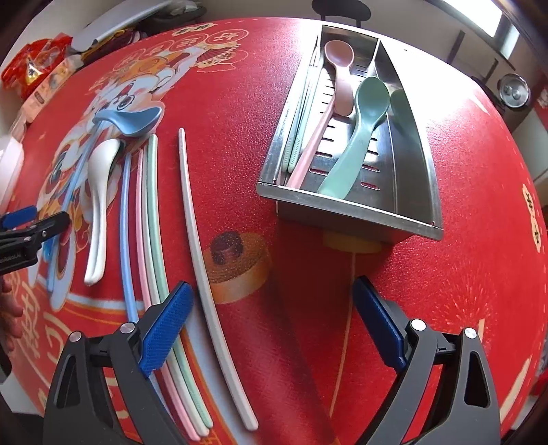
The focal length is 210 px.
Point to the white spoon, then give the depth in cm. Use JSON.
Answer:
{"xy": [99, 191], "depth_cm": 13.3}

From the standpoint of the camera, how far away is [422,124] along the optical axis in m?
0.107

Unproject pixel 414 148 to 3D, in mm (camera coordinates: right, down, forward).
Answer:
(99, -54, 112)

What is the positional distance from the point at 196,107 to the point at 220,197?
10.7cm

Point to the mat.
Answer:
(462,291)

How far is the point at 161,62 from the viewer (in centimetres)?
22.1

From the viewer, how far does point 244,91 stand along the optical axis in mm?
175

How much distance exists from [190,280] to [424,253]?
0.157 m

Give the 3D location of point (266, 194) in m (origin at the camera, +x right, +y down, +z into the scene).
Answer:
(-0.002, -0.014, 0.090)

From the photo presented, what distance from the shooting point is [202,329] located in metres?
0.110

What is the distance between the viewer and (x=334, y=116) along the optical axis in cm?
15.9

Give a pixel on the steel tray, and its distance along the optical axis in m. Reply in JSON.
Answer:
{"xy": [425, 157], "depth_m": 0.098}

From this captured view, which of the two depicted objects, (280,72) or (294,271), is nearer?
(294,271)

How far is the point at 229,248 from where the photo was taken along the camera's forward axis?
12.6cm

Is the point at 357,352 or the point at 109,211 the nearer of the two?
the point at 357,352

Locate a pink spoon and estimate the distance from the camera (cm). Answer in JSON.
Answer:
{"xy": [340, 75], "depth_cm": 15.5}

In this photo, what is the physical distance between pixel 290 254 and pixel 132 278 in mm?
108

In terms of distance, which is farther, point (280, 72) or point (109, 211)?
point (280, 72)

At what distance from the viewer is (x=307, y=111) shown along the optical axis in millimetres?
156

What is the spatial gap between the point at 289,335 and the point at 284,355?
0.041 ft

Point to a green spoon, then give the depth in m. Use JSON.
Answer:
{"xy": [360, 130], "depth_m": 0.128}

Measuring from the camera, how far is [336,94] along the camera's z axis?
0.151 meters
